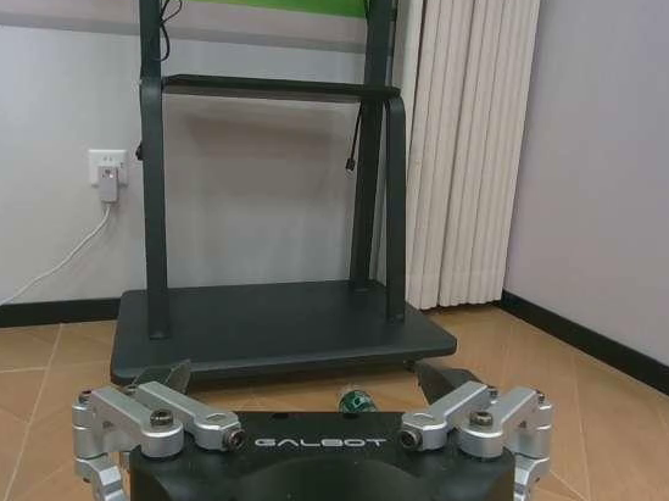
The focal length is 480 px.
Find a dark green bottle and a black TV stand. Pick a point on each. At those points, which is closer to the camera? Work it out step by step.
Dark green bottle: pixel (356, 401), depth ≈ 80.5 cm
Black TV stand: pixel (274, 326), depth ≈ 103.5 cm
Depths: 80.5 < 103.5
Closer to the camera: dark green bottle
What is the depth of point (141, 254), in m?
1.215
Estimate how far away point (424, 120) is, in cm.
118.5
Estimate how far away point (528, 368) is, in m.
1.070
